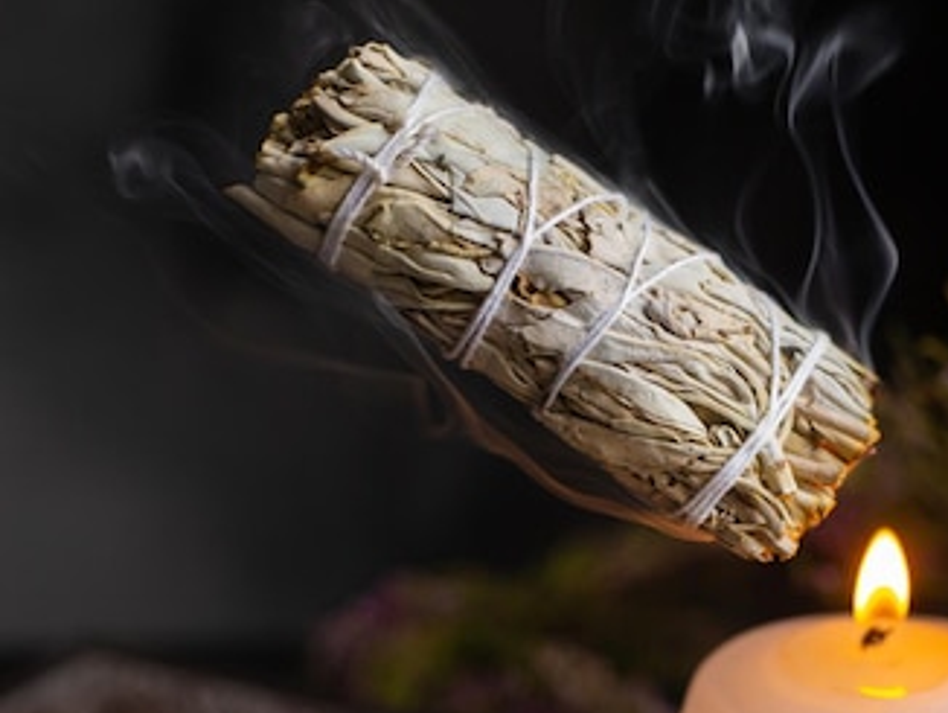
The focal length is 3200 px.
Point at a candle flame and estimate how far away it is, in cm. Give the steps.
Pixel: (882, 586)
Endpoints: (876, 635), (888, 528)
Size in the image = √((888 - 876)² + (635 - 528)²) = 108 px
Real size ≈ 2.0 cm
Distance = focal length × real size / size in the image = 3200 × 2.0 / 108 = 59.3 cm
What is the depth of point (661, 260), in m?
0.528
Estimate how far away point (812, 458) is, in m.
0.539
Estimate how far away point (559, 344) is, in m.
0.519
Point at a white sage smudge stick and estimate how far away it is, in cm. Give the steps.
Pixel: (568, 309)
Endpoints: (283, 112), (830, 502)
Size in the image = √((830 - 283)² + (502 - 112)²) = 672 px
Real size ≈ 10.9 cm
Distance = focal length × real size / size in the image = 3200 × 10.9 / 672 = 51.9 cm
